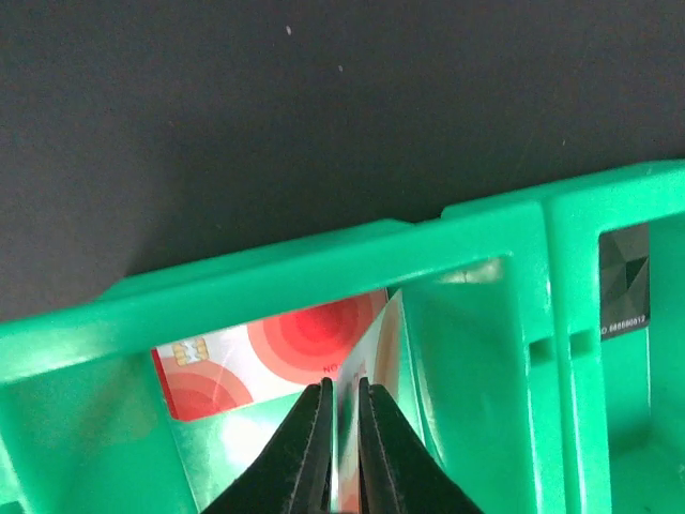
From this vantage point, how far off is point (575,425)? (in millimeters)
About 99 millimeters

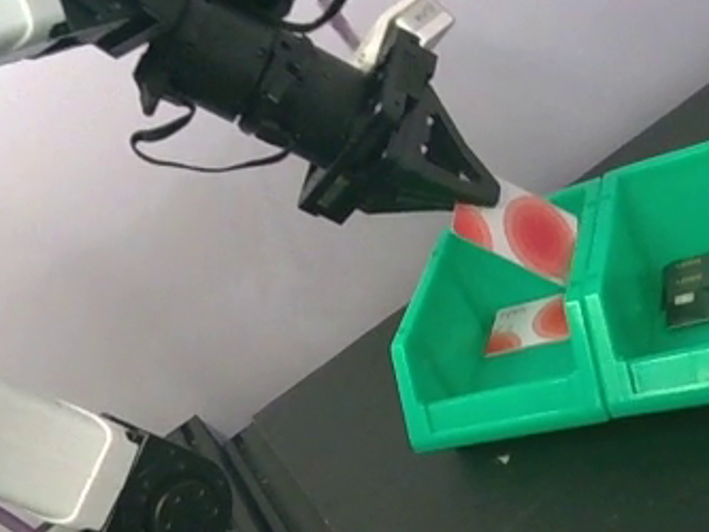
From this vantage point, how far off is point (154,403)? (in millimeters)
About 738 millimeters

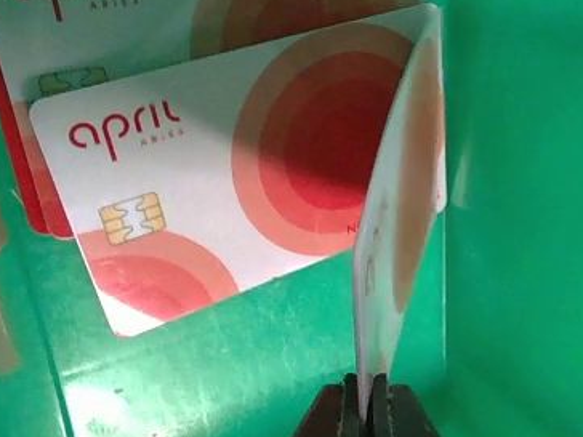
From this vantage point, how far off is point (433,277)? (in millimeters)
About 167 millimeters

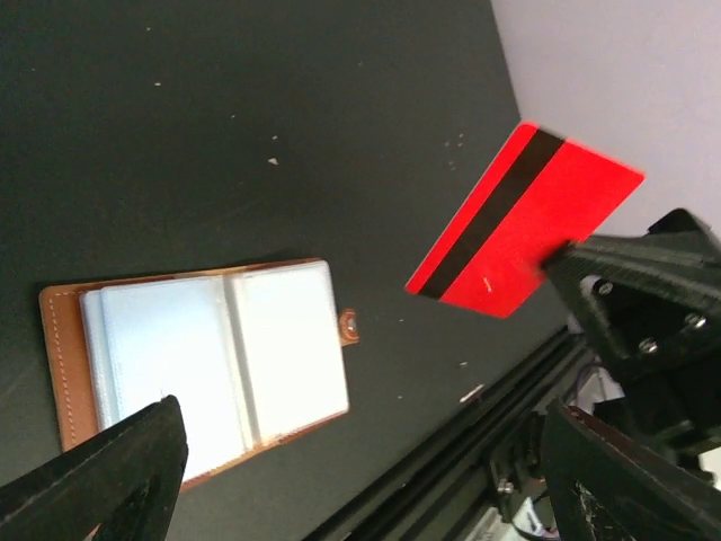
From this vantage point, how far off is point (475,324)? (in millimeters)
About 451 millimeters

